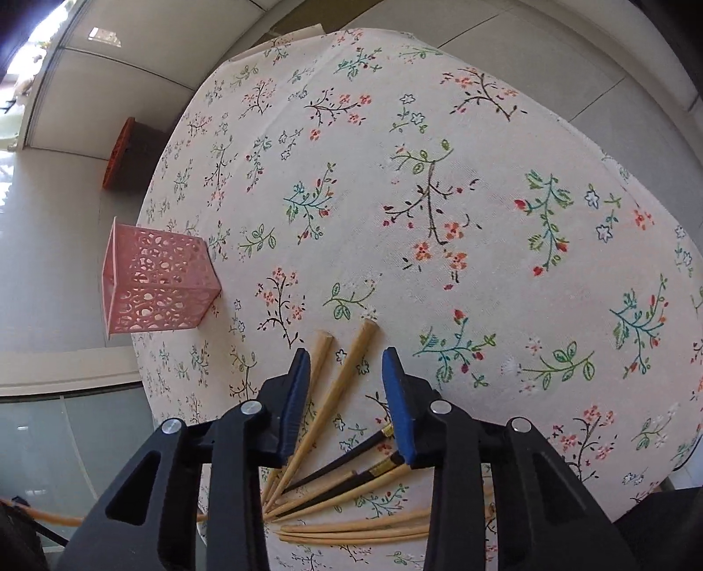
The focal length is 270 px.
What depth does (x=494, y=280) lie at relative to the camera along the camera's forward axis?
0.392 feet

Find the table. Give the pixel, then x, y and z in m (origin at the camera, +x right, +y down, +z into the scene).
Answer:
(439, 131), at (0.053, -0.091, 0.130)

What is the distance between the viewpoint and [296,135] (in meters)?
0.184

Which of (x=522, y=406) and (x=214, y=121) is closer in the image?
(x=522, y=406)

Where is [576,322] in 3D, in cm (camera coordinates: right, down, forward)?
(11.2, 1.6, 9.7)

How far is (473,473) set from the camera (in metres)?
0.049

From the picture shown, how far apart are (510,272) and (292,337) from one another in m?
0.141

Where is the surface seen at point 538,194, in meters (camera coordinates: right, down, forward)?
(0.096, -0.048, 0.105)

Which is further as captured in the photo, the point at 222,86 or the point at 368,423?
the point at 222,86

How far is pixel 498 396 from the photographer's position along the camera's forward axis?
0.116 m

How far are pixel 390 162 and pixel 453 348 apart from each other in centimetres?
11.0

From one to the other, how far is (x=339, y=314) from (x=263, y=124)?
185 millimetres

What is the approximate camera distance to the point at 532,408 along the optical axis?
10.6 centimetres

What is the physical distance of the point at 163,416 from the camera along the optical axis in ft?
1.077

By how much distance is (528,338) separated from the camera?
110 mm

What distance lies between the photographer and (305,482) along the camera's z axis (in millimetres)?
178

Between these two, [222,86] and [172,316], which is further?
[222,86]

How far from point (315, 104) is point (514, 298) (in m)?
0.194
